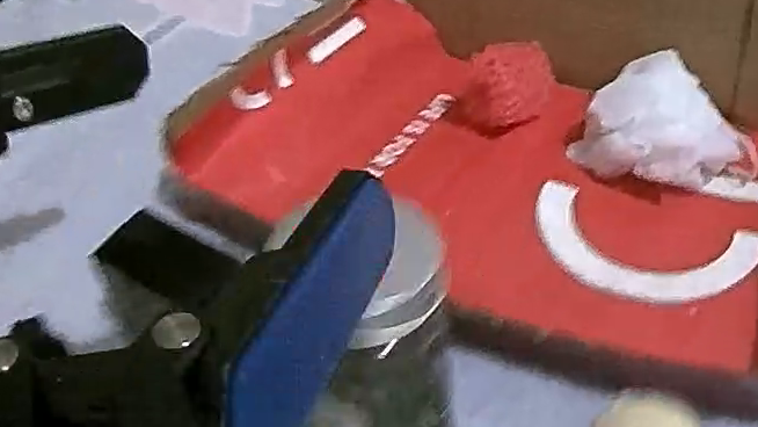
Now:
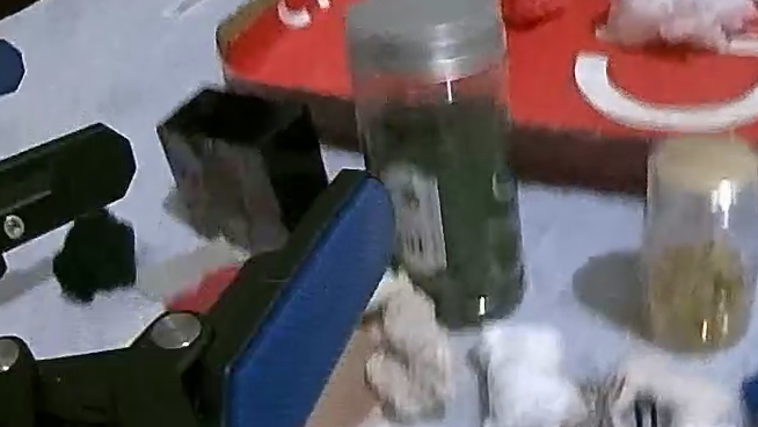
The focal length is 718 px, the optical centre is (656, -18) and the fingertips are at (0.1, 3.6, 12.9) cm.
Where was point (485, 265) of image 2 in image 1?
out of view
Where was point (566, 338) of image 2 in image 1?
out of view
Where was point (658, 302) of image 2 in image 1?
out of view
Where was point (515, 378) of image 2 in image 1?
out of view
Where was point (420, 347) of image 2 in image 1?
out of view
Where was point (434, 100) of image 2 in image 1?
[366, 359]
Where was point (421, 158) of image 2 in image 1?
[350, 398]
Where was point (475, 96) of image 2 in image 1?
[408, 354]
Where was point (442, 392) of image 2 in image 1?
out of view
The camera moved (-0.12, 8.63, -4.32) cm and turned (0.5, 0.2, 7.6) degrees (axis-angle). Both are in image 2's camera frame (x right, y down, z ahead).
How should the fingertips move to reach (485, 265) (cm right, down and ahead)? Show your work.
Same point in image 1: out of view, so can't triangulate
Depth ~ 24.7 cm
Right of the camera ~ -6.4 cm
Down from the camera ~ 10.5 cm
From the fingertips = (right, down, depth) - fingertips = (-6.4, 10.5, 24.7) - (0.1, 3.6, 12.9) = (-6.5, 6.9, 11.8) cm
Between the fingers? no
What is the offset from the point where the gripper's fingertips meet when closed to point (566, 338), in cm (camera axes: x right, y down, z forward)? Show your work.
Same point in image 1: out of view, so can't triangulate
Depth ~ 25.1 cm
Right of the camera ~ -3.5 cm
Down from the camera ~ 13.7 cm
From the fingertips = (right, down, depth) - fingertips = (-3.5, 13.7, 25.1) - (0.1, 3.6, 12.9) = (-3.6, 10.1, 12.2) cm
Between the fingers? no
